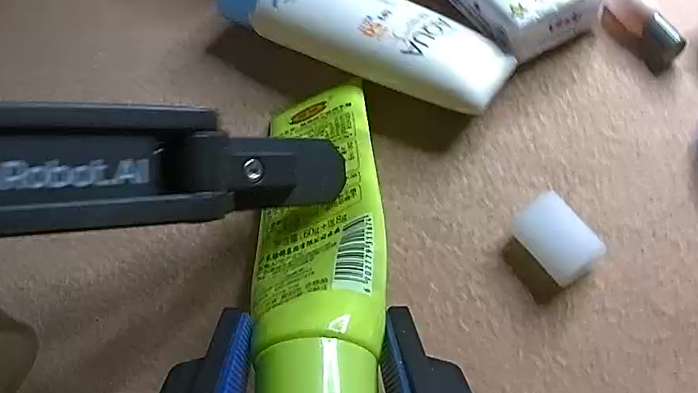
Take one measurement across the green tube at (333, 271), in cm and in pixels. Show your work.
True size ≈ 3.5 cm
Opposite edges: (254, 270), (385, 272)
Size in the image = √((385 − 254)² + (272 − 270)²) = 131 px
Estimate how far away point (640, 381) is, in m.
0.131
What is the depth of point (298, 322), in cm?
10.9
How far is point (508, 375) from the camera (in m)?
0.148
